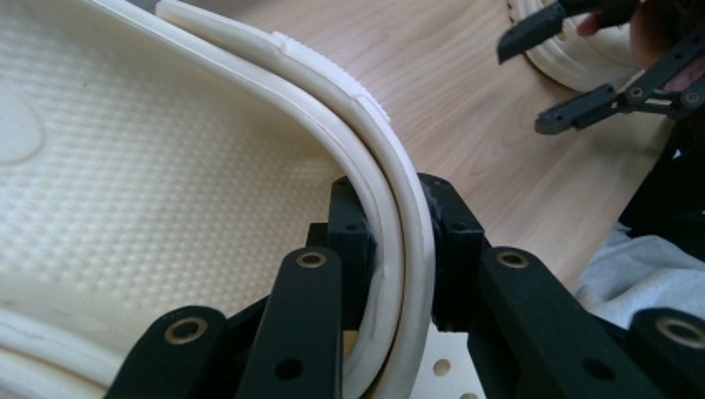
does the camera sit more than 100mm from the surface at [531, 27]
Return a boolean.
true

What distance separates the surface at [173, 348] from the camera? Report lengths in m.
Maybe 0.051m.

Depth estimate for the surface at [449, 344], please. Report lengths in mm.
Maybe 244mm.

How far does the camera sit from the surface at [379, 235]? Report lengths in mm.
Maybe 85mm.

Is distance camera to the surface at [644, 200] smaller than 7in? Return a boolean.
false

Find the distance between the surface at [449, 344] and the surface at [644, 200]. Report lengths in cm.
~26.4cm

